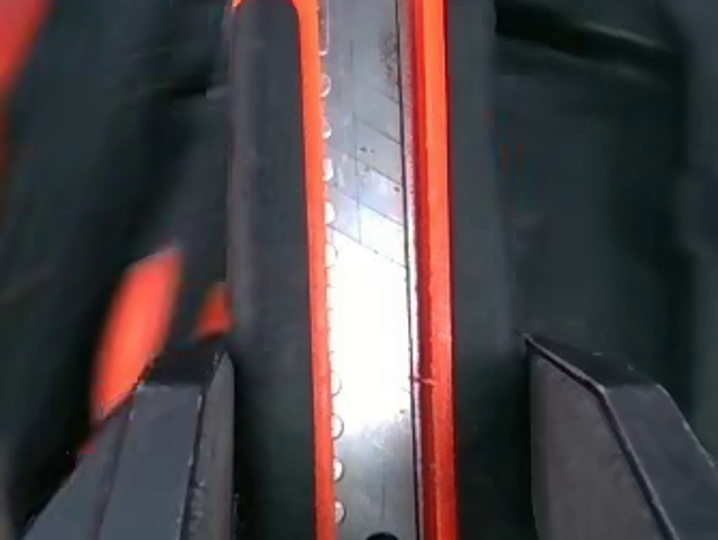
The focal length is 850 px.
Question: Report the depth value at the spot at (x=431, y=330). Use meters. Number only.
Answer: 0.097

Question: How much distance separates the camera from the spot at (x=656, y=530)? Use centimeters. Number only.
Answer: 6.4

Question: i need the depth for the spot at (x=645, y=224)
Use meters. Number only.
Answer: 0.190

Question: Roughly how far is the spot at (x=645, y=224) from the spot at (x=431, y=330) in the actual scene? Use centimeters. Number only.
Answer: 10.9

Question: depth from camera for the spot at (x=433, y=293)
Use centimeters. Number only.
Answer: 9.7

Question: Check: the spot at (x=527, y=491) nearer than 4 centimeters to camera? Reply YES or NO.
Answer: NO

